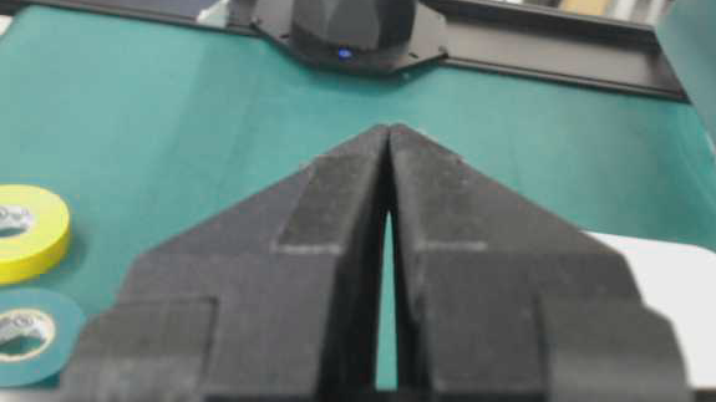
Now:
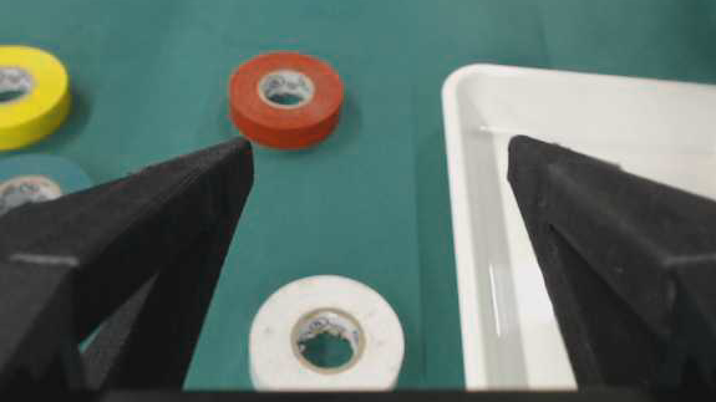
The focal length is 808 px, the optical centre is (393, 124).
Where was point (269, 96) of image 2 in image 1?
hidden
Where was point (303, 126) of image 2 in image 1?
hidden
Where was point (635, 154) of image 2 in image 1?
hidden
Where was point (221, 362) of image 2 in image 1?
out of view
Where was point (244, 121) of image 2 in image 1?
hidden
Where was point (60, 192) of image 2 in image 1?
[53, 325]
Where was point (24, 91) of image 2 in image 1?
[25, 228]
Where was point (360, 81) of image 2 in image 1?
hidden
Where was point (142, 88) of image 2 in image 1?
[139, 230]
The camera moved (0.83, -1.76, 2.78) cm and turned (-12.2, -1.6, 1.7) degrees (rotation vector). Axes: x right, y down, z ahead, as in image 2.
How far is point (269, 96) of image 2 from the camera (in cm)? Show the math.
Match in image 1: hidden, so can't triangulate
Depth ≈ 53.0 cm
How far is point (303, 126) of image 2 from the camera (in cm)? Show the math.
Match in image 1: hidden, so can't triangulate
Depth ≈ 49.8 cm
